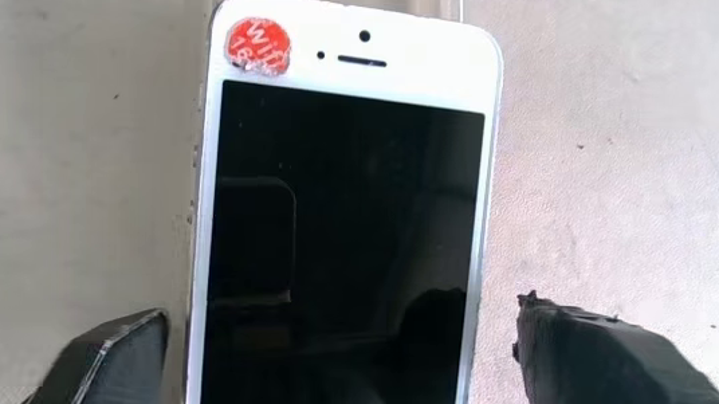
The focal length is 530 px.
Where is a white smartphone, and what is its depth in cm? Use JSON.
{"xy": [352, 117], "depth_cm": 9.8}
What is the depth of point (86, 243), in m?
0.10
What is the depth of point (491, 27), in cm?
12.4
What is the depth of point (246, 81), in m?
0.09
